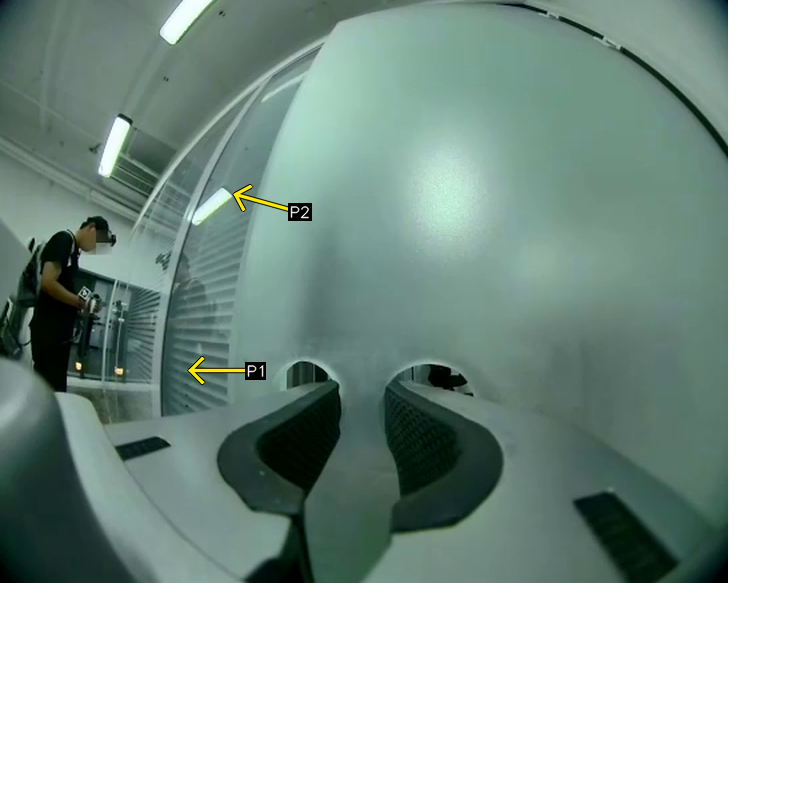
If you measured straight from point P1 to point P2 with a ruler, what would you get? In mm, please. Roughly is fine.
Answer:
340
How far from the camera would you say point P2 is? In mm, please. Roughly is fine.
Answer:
336
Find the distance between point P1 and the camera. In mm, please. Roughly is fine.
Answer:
266
